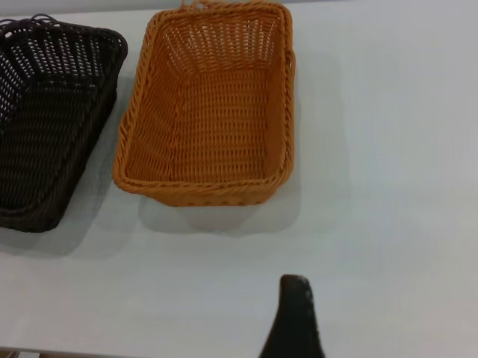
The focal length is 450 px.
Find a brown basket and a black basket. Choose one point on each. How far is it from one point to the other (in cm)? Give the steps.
Brown basket: at (209, 104), depth: about 61.7 cm
Black basket: at (53, 112), depth: about 64.4 cm
Offset in the image plane: about 22.1 cm
Depth offset = 64.4 - 61.7 = 2.7 cm
Total distance = sqrt(offset in the image plane^2 + depth offset^2) = sqrt(22.1^2 + 2.7^2) = 22.3 cm
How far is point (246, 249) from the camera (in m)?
0.506
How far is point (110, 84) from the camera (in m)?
0.586
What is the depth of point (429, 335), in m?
0.439
